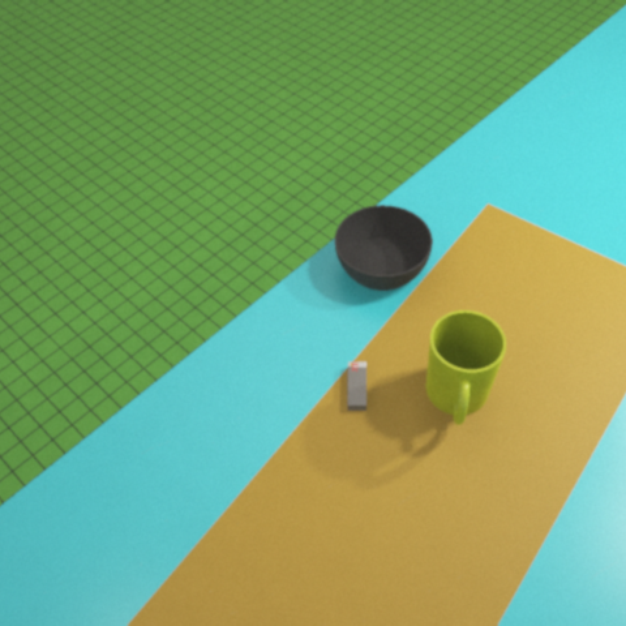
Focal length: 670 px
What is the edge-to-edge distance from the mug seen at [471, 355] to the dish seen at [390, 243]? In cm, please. 10 cm.
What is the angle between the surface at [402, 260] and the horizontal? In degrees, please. 0 deg.
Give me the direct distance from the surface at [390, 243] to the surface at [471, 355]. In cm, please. 21 cm.
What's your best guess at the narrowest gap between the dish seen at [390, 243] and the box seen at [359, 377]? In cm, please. 10 cm.
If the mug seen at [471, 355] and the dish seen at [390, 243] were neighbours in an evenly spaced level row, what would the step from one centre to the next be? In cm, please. 20 cm.
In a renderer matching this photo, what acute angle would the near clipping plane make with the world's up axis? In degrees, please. 53 deg.
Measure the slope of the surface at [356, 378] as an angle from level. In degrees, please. 0 deg.
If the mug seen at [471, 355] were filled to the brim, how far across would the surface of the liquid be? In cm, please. 7 cm.
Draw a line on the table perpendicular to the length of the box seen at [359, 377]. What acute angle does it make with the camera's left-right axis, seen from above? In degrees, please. 6 deg.
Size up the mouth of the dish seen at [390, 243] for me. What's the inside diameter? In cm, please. 12 cm.
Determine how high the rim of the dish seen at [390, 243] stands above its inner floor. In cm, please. 4 cm.
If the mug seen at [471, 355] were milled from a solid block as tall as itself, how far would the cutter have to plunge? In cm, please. 9 cm.
